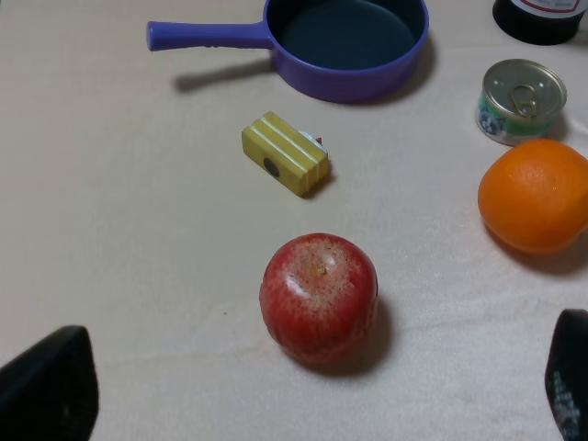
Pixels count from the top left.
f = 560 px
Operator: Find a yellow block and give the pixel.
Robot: column 286, row 152
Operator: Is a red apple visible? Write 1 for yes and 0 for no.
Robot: 1
